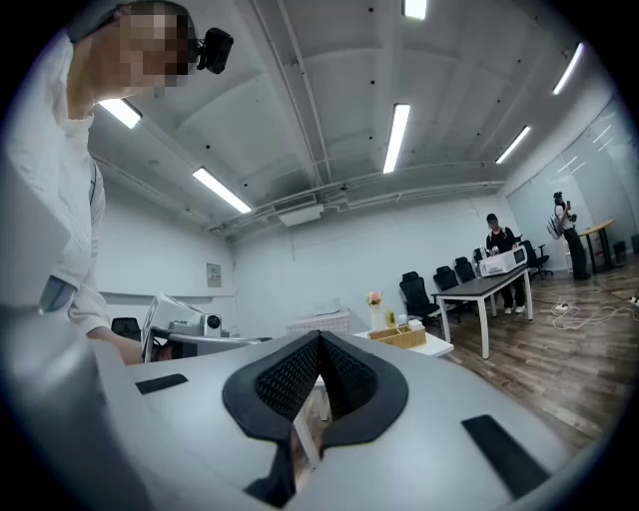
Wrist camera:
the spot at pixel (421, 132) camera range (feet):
7.2
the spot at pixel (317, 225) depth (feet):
11.3
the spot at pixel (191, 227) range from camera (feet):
8.2
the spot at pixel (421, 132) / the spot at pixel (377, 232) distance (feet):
7.8
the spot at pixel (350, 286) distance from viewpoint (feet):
10.0
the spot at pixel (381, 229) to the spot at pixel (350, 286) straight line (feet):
4.8
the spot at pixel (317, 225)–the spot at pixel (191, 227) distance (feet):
9.0
